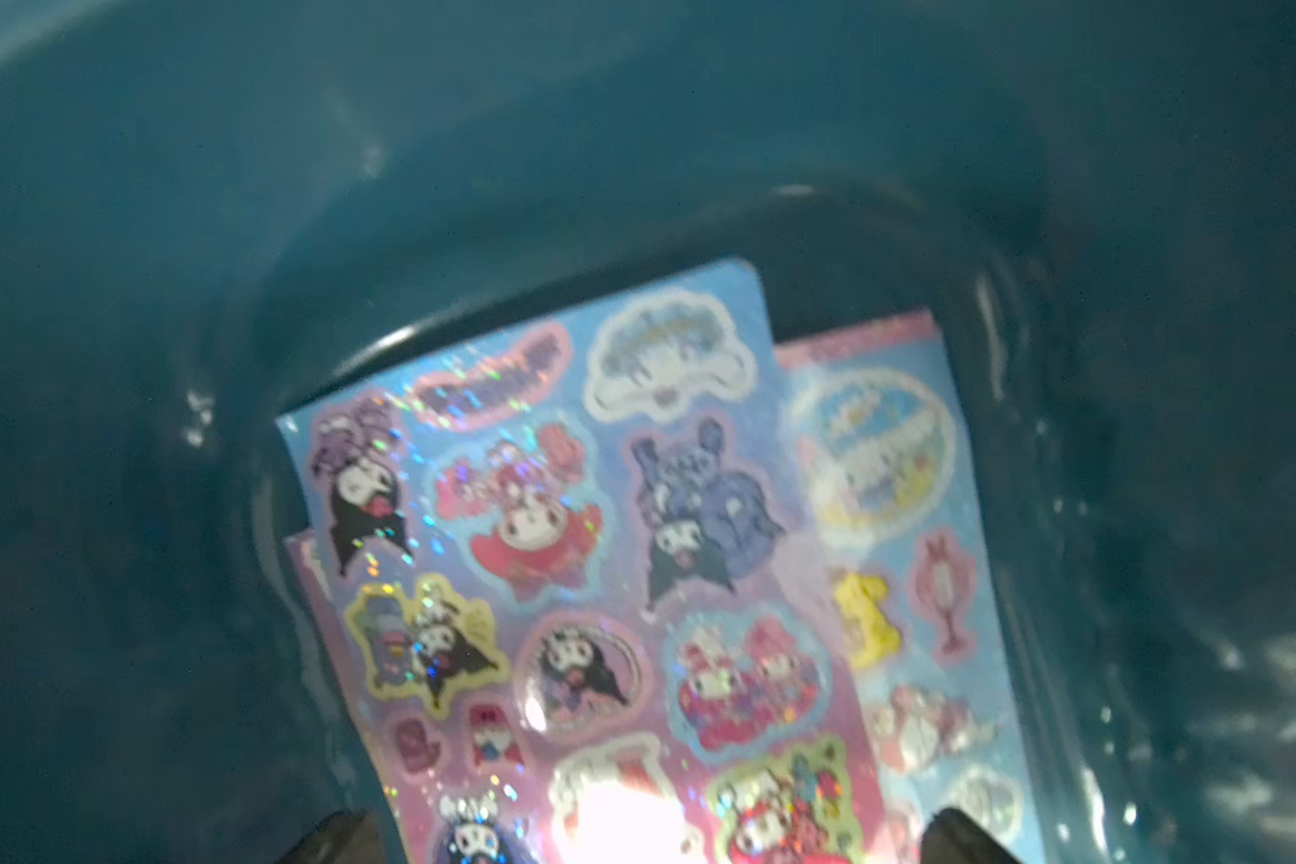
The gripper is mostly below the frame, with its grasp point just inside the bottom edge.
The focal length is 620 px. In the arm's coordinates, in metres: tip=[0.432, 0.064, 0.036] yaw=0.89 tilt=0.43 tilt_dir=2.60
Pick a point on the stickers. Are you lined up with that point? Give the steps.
Stickers: pixel (584, 557)
Where the gripper would land: (656, 794)
Error right in the picture ≈ -0.013 m
Error up in the picture ≈ 0.040 m
Picture right, in the arm's axes = (cos(yaw), sin(yaw)) = (cos(0.89), sin(0.89)) = (0.629, 0.777)
Picture up, in the arm's axes = (-sin(yaw), cos(yaw)) = (-0.777, 0.629)
Move = error right × picture right + error up × picture up = -0.013 × (0.629, 0.777) + 0.040 × (-0.777, 0.629) = (-0.039, 0.015) m
Goal = tip + move = (0.432, 0.064) + (-0.039, 0.015) = (0.393, 0.079) m
Distance to move = √((-0.039)² + 0.015²) = 0.042 m
Lined up (within 0.02 m)? 0.042 ≥ 0.02, so no
